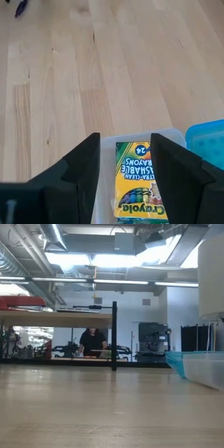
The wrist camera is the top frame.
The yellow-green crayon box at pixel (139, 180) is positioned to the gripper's right.
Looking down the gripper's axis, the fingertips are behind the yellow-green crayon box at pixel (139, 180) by 117 millimeters.
